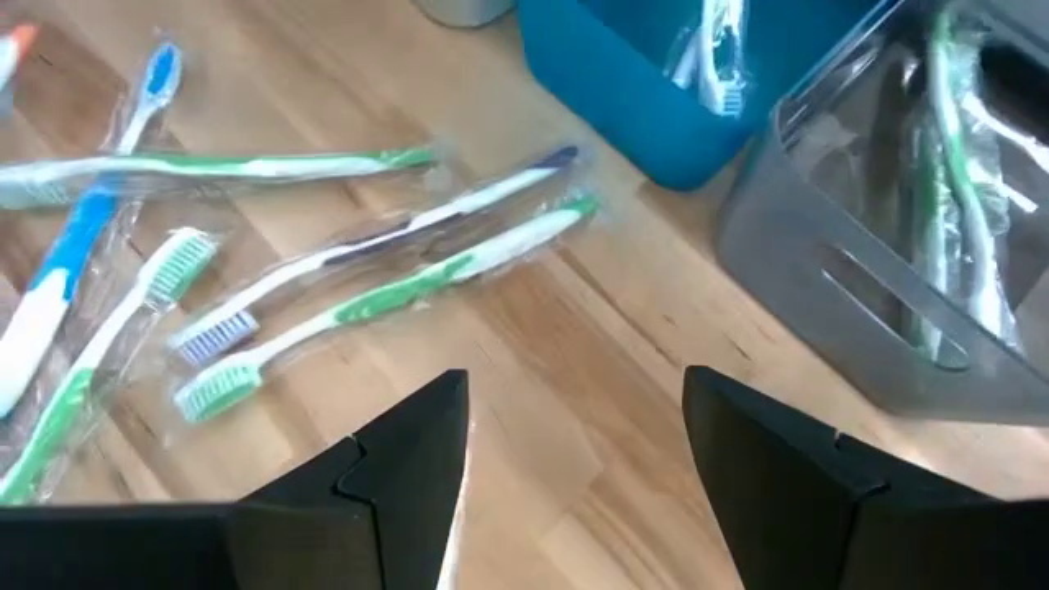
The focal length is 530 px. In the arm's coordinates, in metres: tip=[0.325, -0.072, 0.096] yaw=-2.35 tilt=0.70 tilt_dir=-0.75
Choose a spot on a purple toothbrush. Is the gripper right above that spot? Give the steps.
Purple toothbrush: pixel (363, 245)
Spot straight below the gripper: (569, 429)
Error right in the image: about -0.084 m
Error up in the image: about 0.074 m
Image right, in the arm's axes = (cos(yaw), sin(yaw)) = (cos(-2.35), sin(-2.35)) = (-0.703, -0.711)
Image up, in the arm's axes = (-sin(yaw), cos(yaw)) = (0.711, -0.703)
Move = error right * image right + error up * image up = -0.084 * (-0.703, -0.711) + 0.074 * (0.711, -0.703) = (0.112, 0.008) m
Target = tip + move = (0.325, -0.072) + (0.112, 0.008) = (0.437, -0.064) m
Distance to move = sqrt(0.112^2 + 0.008^2) = 0.112 m
Lined up (within 0.02 m)? 0.112 >= 0.02, so no
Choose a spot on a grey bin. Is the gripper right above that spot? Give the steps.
Grey bin: pixel (918, 246)
Spot straight below the gripper: (569, 429)
Error right in the image: about 0.147 m
Error up in the image: about 0.073 m
Image right, in the arm's axes = (cos(yaw), sin(yaw)) = (cos(-2.35), sin(-2.35)) = (-0.703, -0.711)
Image up, in the arm's axes = (-sin(yaw), cos(yaw)) = (0.711, -0.703)
Move = error right * image right + error up * image up = 0.147 * (-0.703, -0.711) + 0.073 * (0.711, -0.703) = (-0.051, -0.156) m
Target = tip + move = (0.325, -0.072) + (-0.051, -0.156) = (0.274, -0.228) m
Distance to move = sqrt((-0.051)^2 + (-0.156)^2) = 0.164 m
Lined up (within 0.02 m)? 0.164 >= 0.02, so no
